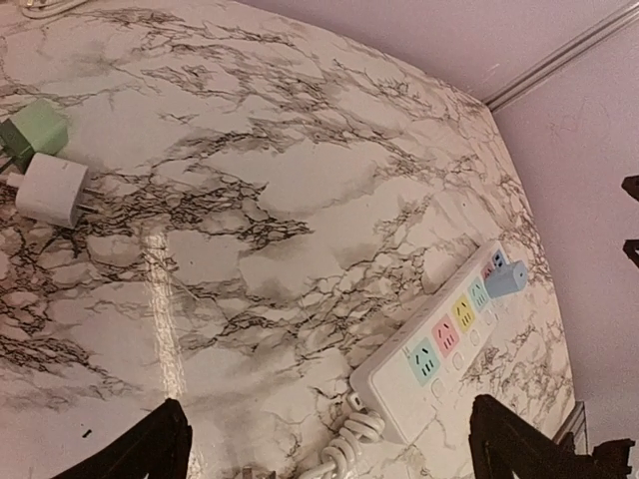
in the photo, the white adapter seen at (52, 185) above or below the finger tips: above
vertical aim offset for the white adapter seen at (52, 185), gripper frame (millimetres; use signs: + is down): -54
